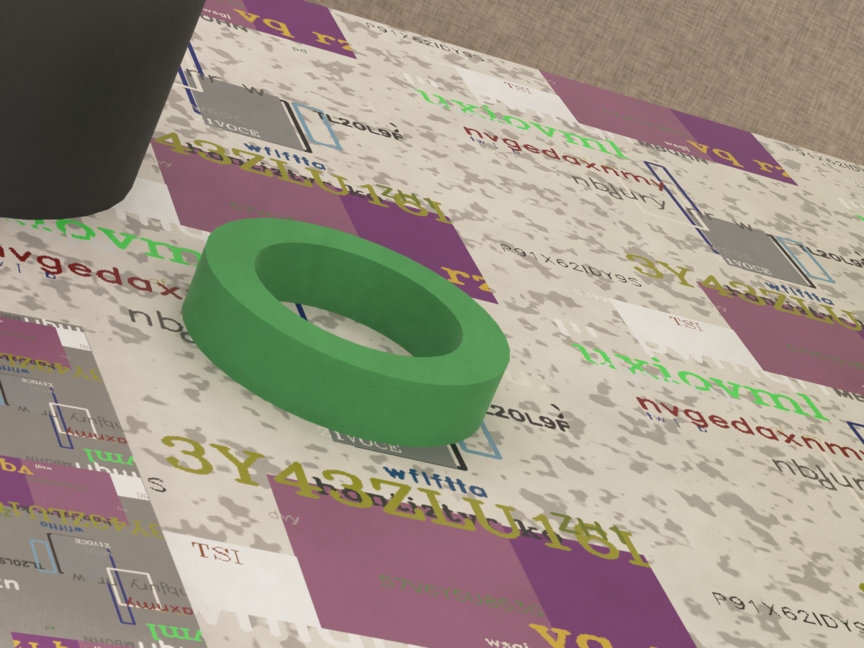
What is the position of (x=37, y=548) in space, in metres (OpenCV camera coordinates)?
(-0.101, 0.057, 0.594)

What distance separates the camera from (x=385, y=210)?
945 millimetres

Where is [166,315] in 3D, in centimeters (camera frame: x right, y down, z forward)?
(-8.9, -0.3, 77.7)

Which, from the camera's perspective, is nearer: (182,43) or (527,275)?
(182,43)

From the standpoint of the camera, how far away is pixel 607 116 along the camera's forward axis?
119.2cm

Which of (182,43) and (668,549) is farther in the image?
(182,43)

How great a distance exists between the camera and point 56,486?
0.626 m

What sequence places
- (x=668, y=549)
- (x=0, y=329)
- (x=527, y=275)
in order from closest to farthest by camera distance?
(x=0, y=329) → (x=668, y=549) → (x=527, y=275)

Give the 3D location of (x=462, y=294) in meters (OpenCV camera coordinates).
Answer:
(0.011, -0.010, 0.827)

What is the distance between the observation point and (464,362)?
77.4 cm

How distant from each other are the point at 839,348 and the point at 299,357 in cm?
34.6

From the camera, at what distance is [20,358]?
0.683 metres

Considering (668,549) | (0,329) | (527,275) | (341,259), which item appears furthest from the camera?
(527,275)

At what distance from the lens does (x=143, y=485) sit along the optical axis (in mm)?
646

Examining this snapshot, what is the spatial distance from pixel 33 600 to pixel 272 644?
75 mm

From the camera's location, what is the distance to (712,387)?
0.909 meters

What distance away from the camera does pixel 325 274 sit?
82.4cm

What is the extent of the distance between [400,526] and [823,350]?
13.57 inches

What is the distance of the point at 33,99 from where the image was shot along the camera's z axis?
77.6 cm

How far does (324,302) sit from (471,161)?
0.756ft

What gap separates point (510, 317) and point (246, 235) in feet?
0.443

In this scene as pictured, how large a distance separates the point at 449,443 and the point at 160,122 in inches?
9.28
